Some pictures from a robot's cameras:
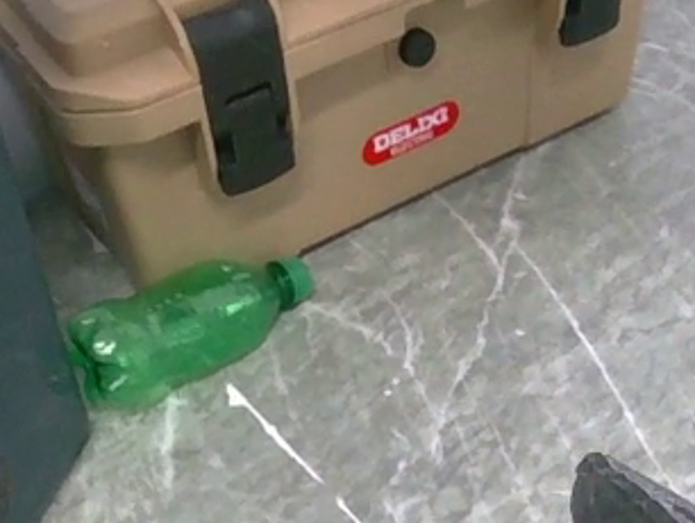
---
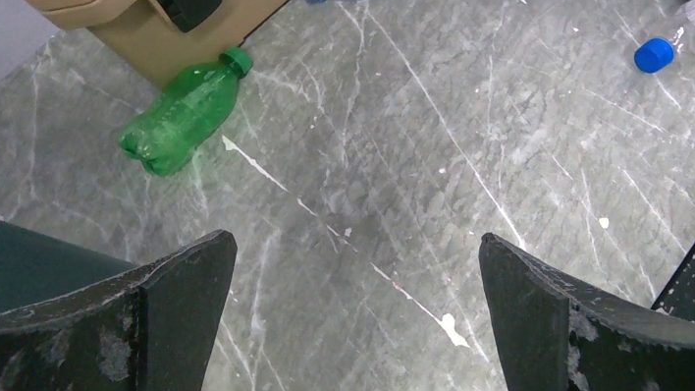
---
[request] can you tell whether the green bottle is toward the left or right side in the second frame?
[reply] left
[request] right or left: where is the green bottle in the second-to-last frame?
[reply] left
